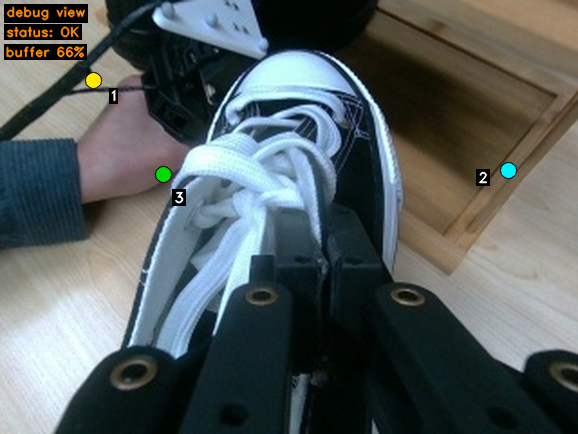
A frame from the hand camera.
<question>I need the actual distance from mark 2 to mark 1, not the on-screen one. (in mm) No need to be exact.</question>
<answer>Around 407 millimetres.</answer>
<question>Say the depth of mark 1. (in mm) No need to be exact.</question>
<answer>I'd say 403 millimetres.</answer>
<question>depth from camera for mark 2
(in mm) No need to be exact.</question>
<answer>Somewhere near 328 millimetres.</answer>
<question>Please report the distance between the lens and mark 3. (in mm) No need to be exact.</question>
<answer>Close to 299 millimetres.</answer>
